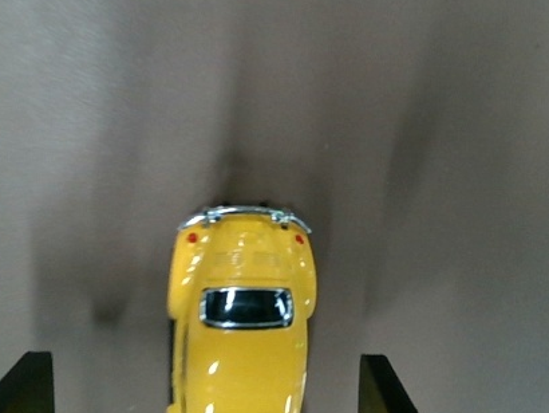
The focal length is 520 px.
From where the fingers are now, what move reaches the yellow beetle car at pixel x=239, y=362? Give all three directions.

1.0cm right, then 1.6cm up, then 3.2cm back

